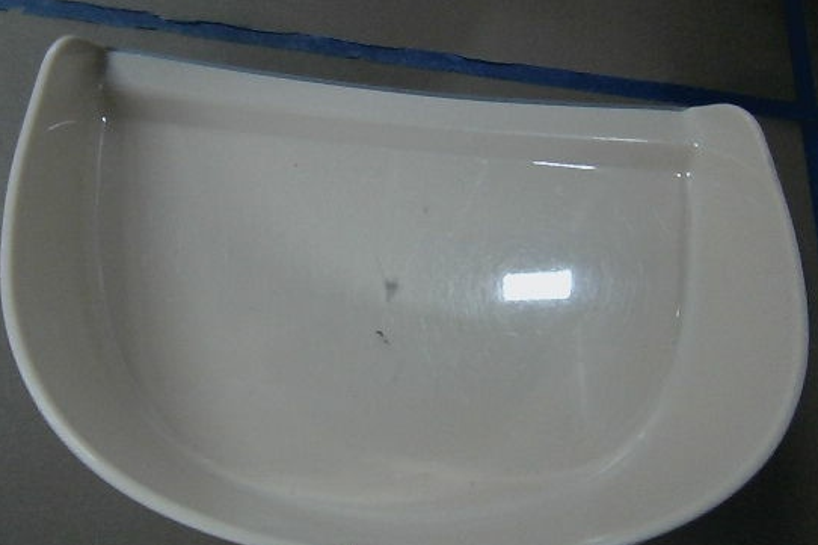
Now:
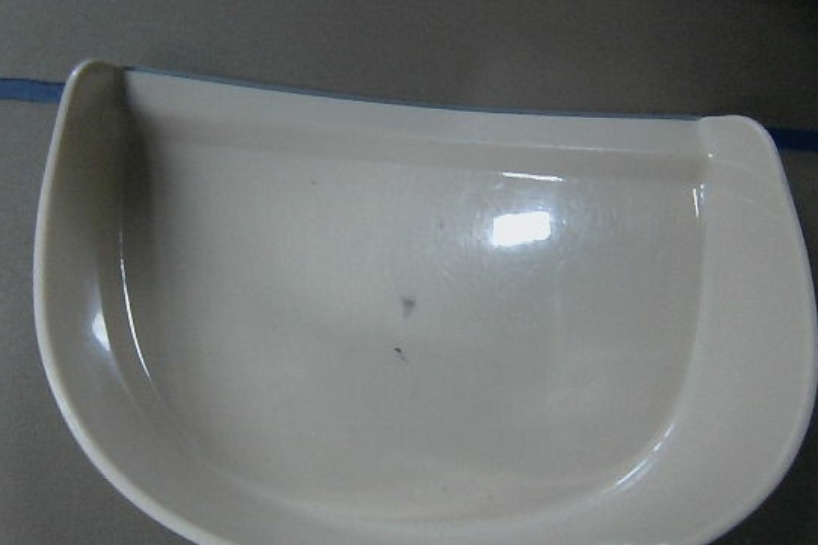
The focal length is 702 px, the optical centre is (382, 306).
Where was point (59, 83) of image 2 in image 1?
[113, 8]
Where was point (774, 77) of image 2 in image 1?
[739, 50]
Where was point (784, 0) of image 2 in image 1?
out of view
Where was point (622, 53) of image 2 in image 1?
[608, 19]
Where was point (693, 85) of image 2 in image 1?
[667, 51]
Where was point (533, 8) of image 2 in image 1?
out of view
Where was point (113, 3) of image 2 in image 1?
out of view
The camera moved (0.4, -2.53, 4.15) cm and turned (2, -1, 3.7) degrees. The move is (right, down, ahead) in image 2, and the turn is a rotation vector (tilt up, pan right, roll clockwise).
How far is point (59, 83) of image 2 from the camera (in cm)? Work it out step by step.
In image 1: (113, 8)
Lens distortion: small
Corrected for the turn = (113, 8) rotated by (-2, 1, -3.7) degrees = (113, 55)
Parallax in x = 113 − 59 = 54 px
Pixels from centre = 113 − 382 = -269 px
Depth = (focal length × move right − pixels from centre × move ahead) / parallax = (702 × 0.4 − (-269) × 4.15) / 54 = (280.8 − (-1116.35)) / 54 = 1397.15 / 54 = 25.9 cm
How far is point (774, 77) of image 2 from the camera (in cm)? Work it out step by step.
In image 1: (739, 50)
Lens distortion: small
Corrected for the turn = (739, 50) rotated by (-2, 1, -3.7) degrees = (733, 53)
Parallax in x = 733 − 774 = -41 px
Pixels from centre = 733 − 382 = 351 px
Depth = (focal length × move right − pixels from centre × move ahead) / parallax = (702 × 0.4 − 351 × 4.15) / (-41) = (280.8 − 1456.65) / (-41) = -1175.85 / (-41) = 28.7 cm
